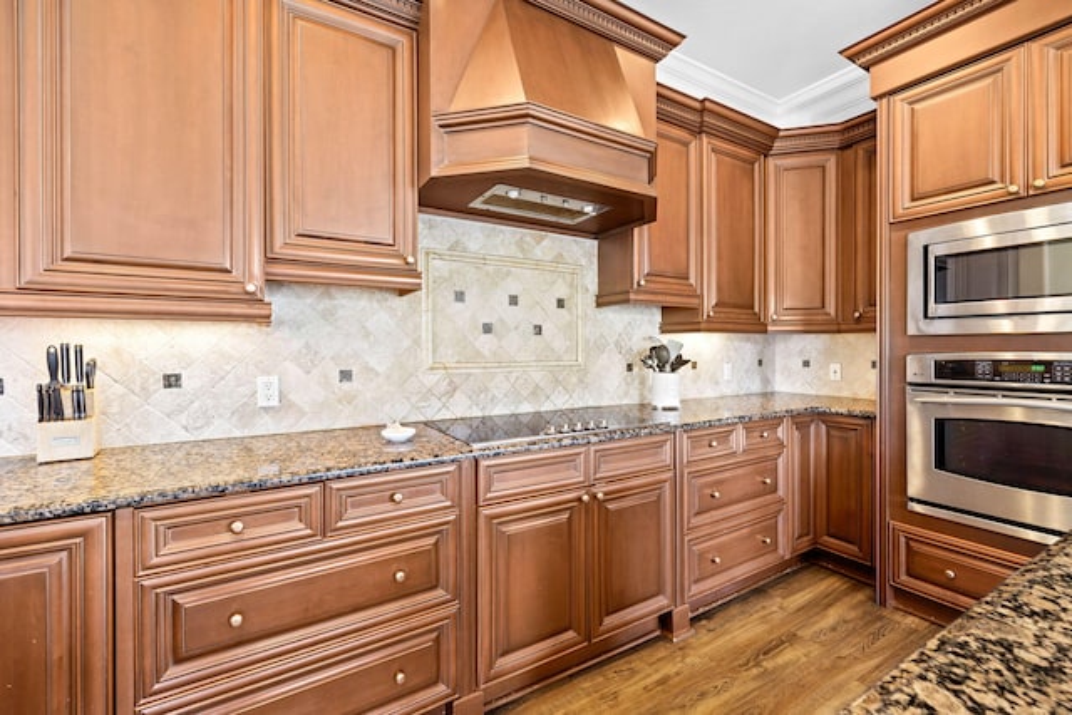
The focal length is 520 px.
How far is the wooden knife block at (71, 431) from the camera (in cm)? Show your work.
Edge pixels: (85, 389), (84, 459)
Physical span ≈ 20.9 cm
Span in pixels = √((85 - 84)² + (459 - 389)²) = 70 px
Depth = focal length · physical span / span in pixels = 520 · 20.9 / 70 = 155.3 cm
